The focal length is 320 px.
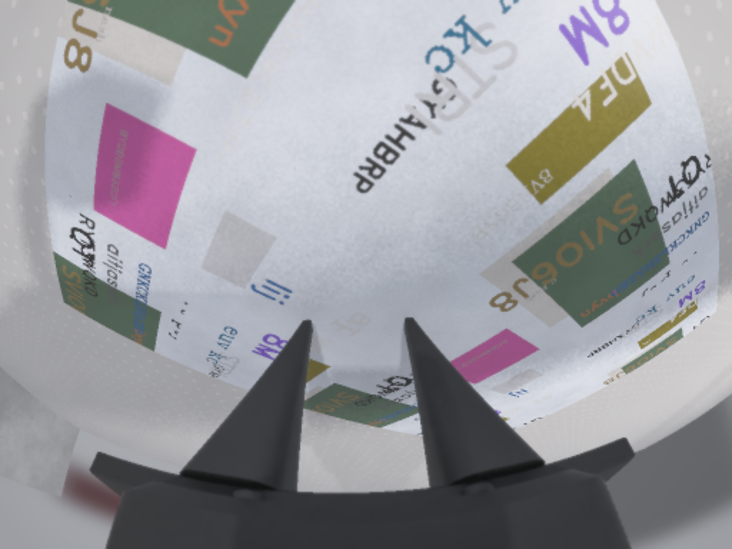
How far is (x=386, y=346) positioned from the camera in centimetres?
11.4

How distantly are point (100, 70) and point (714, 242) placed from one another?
0.208 m

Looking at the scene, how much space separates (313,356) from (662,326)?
0.177 meters

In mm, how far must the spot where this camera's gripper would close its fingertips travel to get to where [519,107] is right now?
77

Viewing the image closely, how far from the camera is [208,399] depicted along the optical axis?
0.544ft

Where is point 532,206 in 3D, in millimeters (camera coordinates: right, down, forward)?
(42, -17, 70)

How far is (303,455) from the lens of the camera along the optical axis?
0.839ft

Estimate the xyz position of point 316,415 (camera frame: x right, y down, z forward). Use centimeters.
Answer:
(-2.9, 8.2, 17.0)

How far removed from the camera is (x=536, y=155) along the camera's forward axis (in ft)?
0.198

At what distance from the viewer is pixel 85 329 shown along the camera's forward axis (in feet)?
0.394

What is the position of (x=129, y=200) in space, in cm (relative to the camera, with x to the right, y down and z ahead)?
(-6.5, -2.0, 6.9)

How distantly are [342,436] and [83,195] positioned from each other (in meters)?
0.206

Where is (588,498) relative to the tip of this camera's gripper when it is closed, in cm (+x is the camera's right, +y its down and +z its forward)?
(3.3, 1.5, -7.2)

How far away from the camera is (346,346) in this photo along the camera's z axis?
0.114 metres

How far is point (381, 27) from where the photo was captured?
0.145ft

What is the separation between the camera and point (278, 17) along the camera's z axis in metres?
0.042

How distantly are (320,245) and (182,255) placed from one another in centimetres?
4.3

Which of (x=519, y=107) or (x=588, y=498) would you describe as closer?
(x=588, y=498)

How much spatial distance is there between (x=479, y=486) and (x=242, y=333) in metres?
0.098

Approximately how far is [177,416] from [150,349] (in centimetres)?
11.9

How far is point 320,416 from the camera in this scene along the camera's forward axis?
172 millimetres
